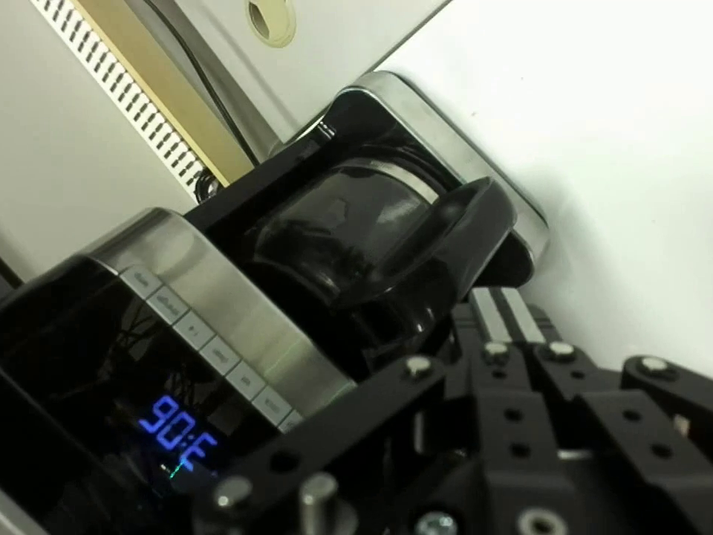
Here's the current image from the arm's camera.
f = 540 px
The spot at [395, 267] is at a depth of 29 cm.
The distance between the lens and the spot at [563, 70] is 35 cm.
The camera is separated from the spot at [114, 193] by 76 cm.
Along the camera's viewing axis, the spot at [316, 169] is 42 cm out.
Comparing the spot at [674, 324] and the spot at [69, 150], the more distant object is the spot at [69, 150].
